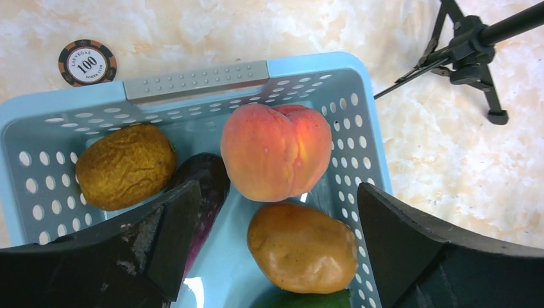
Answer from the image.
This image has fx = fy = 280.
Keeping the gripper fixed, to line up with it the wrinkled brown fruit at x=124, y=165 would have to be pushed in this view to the right.
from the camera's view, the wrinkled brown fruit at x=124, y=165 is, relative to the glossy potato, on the left.
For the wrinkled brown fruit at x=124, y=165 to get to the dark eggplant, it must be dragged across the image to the right.
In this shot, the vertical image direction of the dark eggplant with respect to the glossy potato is up.
